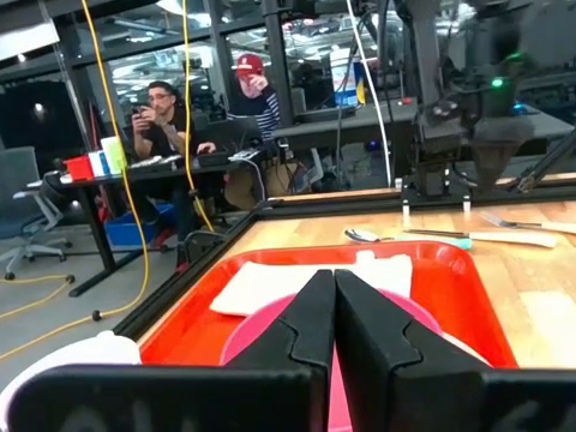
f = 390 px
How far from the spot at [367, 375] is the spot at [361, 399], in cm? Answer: 0.8 cm
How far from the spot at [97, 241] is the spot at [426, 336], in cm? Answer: 374.9 cm
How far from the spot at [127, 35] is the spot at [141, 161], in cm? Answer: 176.9 cm
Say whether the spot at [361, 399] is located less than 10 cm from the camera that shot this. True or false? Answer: true
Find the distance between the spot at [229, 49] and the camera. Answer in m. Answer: 3.723 m
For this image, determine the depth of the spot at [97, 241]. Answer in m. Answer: 3.413 m
